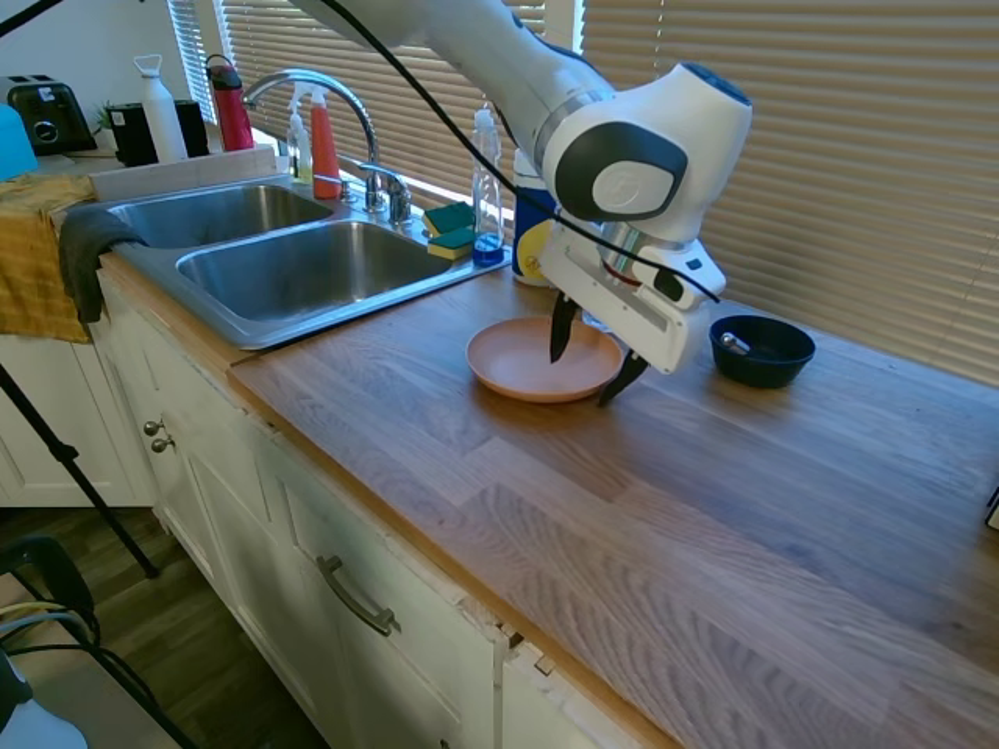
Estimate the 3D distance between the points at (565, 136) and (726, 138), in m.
0.131
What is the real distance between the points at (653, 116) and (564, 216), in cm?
19.8
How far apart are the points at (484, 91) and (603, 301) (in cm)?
23.2
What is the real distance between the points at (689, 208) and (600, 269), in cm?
12.1
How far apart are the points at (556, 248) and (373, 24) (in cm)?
34.2
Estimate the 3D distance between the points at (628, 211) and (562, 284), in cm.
18.3
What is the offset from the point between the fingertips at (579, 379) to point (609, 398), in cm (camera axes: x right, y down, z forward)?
2.7, 2.0, -4.0
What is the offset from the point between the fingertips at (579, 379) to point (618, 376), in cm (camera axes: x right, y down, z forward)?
3.4, -0.4, -6.0
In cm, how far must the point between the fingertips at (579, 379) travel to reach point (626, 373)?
8.1
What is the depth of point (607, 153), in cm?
45.3
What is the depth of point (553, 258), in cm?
66.5
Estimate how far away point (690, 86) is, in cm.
46.8
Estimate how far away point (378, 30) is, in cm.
35.4
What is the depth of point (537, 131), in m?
0.498
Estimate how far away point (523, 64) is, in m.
0.512
